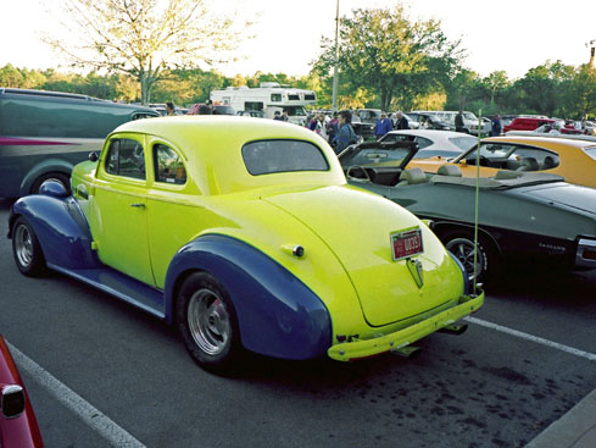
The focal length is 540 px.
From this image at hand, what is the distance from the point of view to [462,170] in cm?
810

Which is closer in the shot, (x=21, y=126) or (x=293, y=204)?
(x=293, y=204)

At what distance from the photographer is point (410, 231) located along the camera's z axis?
153 inches

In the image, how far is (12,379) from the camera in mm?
2081

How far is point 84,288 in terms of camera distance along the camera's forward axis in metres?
5.57

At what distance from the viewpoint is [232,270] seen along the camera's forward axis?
3407 mm

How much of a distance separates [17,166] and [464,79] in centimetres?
3248

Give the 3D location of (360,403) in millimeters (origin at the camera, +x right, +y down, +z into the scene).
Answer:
(396, 1144, 3487)

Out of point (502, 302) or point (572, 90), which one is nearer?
point (502, 302)

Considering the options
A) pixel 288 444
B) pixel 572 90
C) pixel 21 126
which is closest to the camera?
pixel 288 444

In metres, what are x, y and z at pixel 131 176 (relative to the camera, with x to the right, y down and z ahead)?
(-1.44, -0.41, 4.68)

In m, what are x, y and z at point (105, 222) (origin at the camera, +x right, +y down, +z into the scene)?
(-1.75, -0.01, 4.92)

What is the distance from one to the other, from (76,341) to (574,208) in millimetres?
4582

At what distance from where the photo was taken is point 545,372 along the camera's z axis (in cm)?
398

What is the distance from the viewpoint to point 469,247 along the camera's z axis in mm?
5758

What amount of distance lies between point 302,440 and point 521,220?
10.9 feet

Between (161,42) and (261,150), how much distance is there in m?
20.3

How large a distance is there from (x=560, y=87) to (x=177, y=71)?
5051cm

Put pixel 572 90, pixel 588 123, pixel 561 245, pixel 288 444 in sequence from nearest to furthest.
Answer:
pixel 288 444
pixel 561 245
pixel 588 123
pixel 572 90

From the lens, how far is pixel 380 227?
3.80 metres

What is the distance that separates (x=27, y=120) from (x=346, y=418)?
8587 mm

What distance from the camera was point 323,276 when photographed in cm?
333

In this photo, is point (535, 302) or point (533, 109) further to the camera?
point (533, 109)
